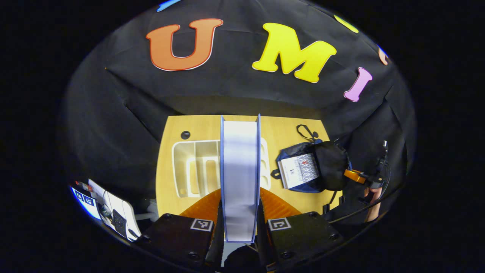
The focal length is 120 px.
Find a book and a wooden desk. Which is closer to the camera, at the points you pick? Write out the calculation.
Book: at (240, 178), depth ≈ 11.8 cm
Wooden desk: at (167, 159), depth ≈ 51.1 cm
Depths: 11.8 < 51.1
Answer: book
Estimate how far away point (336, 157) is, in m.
0.41
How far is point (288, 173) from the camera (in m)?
0.50
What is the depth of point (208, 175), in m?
0.50
